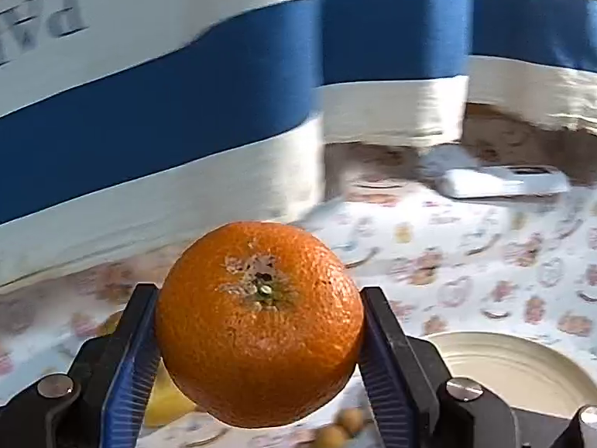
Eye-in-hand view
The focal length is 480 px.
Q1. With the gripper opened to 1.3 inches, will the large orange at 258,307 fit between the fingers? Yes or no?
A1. no

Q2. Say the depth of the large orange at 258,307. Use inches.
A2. Maybe 3.7 inches.

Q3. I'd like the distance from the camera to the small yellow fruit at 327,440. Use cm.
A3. The camera is 28.3 centimeters from the small yellow fruit at 327,440.

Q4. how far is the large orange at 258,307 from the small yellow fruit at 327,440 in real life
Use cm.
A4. Best guess: 24.7 centimeters.

